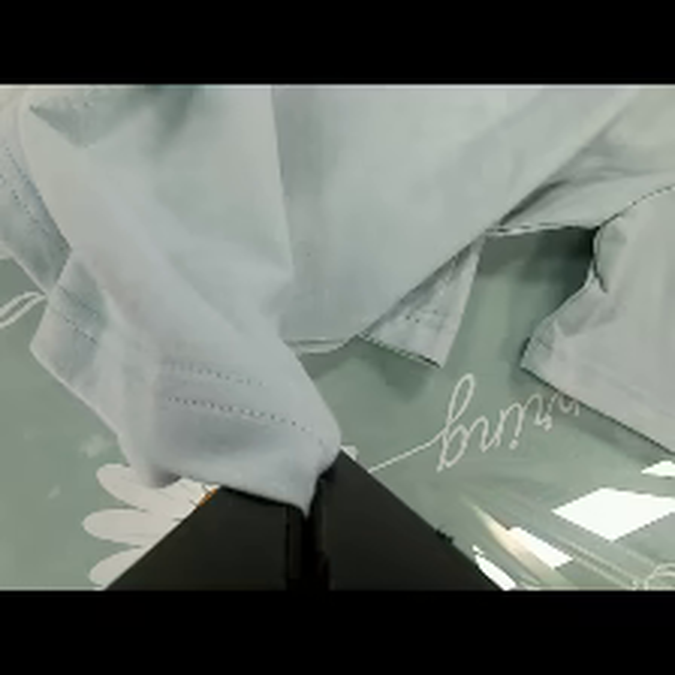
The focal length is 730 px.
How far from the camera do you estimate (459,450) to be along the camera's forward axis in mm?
330

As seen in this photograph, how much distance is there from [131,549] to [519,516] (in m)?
0.18

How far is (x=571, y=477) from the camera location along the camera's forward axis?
1.141ft

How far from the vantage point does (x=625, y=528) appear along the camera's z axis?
357 millimetres

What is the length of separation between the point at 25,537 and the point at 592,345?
257mm

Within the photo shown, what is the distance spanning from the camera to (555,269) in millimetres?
339

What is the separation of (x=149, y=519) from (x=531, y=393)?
7.14 inches

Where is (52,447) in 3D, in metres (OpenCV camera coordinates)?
(-0.101, 0.038, 0.279)

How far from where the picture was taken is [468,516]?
33.3cm

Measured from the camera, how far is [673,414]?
0.35 metres

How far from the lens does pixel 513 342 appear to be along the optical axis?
1.099 feet

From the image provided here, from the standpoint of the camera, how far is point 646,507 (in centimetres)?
36.0

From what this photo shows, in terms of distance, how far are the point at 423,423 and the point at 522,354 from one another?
0.06 meters

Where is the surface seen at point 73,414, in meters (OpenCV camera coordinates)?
(-0.093, 0.025, 0.281)

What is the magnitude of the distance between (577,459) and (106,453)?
0.22 meters

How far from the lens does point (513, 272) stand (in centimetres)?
33.2

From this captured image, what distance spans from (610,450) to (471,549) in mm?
86

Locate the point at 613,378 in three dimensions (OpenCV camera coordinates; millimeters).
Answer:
(140, 14, 340)
